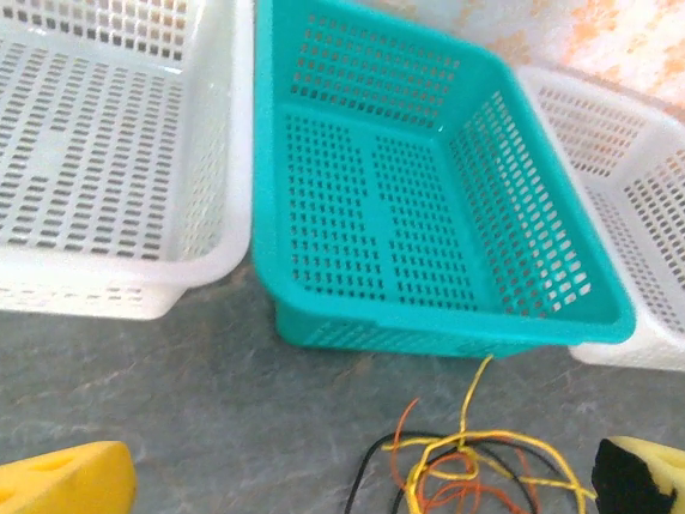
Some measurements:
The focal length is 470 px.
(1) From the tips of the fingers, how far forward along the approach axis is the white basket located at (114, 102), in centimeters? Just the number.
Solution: 35.7
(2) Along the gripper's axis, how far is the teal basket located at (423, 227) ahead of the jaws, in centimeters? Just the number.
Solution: 36.7
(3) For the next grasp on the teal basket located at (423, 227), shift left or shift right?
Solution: right
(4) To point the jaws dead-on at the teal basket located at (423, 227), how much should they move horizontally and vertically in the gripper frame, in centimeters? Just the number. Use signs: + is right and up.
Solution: [5.9, -7.2]
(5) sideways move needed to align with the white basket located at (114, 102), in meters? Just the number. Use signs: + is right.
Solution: -0.213
